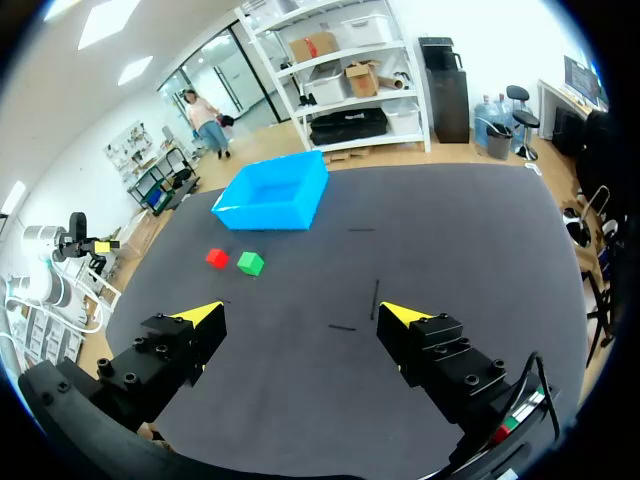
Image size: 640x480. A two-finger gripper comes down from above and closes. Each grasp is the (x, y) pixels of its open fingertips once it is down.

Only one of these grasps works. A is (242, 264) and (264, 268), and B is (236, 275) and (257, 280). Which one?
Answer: A

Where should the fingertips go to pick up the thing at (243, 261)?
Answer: [[234, 277], [273, 254]]

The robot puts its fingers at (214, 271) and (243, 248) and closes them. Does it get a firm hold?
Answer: No

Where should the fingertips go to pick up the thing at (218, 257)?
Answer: [[209, 267], [230, 256]]

